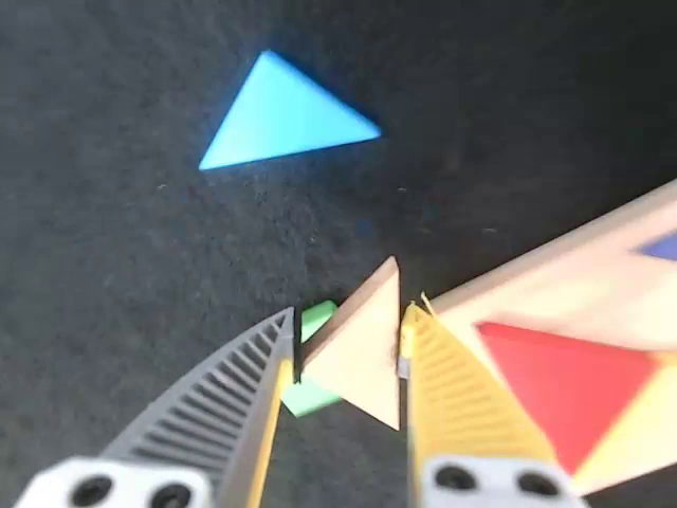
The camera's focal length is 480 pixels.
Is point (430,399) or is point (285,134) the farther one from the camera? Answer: point (285,134)
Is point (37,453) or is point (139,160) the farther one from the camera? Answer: point (37,453)
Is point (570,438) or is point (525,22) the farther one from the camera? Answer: point (570,438)
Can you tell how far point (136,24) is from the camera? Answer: 10.5cm
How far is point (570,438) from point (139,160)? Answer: 17.5cm
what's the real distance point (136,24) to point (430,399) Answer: 10.0cm
